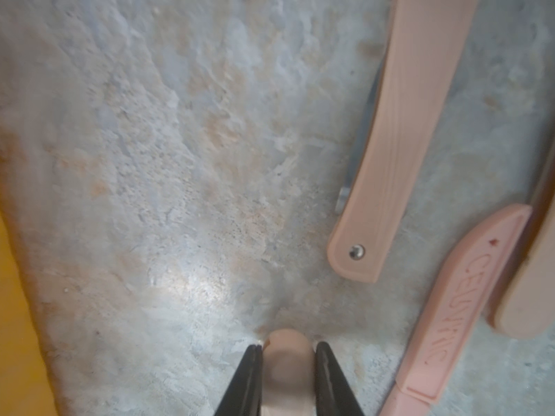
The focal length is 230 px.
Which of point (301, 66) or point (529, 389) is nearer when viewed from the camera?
point (301, 66)

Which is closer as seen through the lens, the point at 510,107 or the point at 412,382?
the point at 510,107

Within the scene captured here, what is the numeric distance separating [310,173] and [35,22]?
0.339ft

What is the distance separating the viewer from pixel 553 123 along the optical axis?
7.8 centimetres

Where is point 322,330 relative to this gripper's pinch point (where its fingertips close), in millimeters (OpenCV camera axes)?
(15, -3, 9)

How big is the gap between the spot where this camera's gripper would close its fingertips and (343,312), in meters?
0.027

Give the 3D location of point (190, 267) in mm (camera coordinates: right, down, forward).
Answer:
(-37, 24, 100)

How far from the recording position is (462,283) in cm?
8.9

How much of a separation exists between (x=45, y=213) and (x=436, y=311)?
16.3 cm

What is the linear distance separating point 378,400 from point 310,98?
0.132m

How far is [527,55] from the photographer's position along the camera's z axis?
2.97 inches

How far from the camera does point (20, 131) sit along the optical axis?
0.300 ft

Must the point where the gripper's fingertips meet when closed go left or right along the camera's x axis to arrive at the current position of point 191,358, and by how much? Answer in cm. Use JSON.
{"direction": "left", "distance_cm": 4.5}

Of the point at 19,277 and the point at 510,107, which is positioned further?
the point at 19,277

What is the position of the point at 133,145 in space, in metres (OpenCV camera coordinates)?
(-0.054, -0.022, 0.091)

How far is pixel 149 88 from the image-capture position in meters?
0.086

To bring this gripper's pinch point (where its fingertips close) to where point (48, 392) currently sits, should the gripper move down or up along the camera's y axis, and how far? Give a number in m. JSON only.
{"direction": "down", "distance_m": 0.027}

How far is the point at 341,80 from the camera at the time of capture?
0.081m

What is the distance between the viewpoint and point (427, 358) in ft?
0.317

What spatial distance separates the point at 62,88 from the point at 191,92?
4.6cm

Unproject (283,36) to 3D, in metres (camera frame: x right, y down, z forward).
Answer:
(0.002, -0.053, 0.080)

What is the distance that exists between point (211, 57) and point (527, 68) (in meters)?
0.106

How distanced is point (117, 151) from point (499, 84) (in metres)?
0.137

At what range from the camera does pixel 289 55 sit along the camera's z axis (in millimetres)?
81

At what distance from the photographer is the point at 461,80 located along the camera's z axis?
7.8 cm
